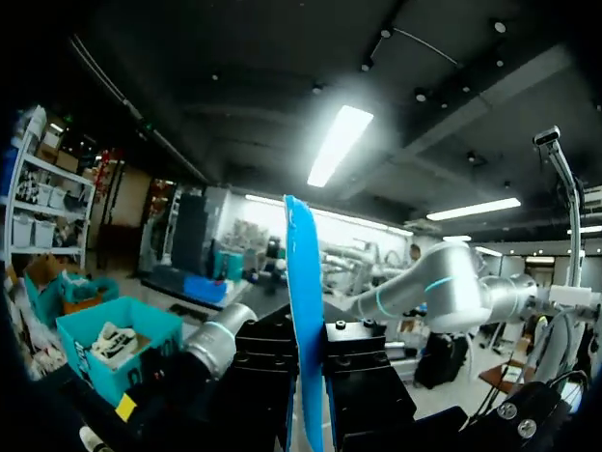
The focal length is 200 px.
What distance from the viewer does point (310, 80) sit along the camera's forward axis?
2.243 meters

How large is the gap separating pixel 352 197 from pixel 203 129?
4684 millimetres

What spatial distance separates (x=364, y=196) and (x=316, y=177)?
3.197m

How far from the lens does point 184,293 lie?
1312 millimetres

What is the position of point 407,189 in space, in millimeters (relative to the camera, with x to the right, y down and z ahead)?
(2810, -983, 4827)

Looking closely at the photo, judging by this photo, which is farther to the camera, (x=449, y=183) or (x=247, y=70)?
(x=449, y=183)

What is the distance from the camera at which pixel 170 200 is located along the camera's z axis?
3.582 meters

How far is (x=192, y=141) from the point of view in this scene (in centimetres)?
370.8

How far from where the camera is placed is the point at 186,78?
2.249 meters

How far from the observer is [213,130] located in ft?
13.273

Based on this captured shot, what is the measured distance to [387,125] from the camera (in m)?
2.761

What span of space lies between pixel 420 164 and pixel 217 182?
222.30 inches

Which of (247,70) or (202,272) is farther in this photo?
(247,70)

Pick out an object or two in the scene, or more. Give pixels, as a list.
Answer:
- insole (305, 311)

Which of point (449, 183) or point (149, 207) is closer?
point (149, 207)

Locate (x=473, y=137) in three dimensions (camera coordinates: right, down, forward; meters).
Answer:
(2.772, -1.492, 2.193)

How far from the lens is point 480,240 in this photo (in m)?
5.448

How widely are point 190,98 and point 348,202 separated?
5129 millimetres
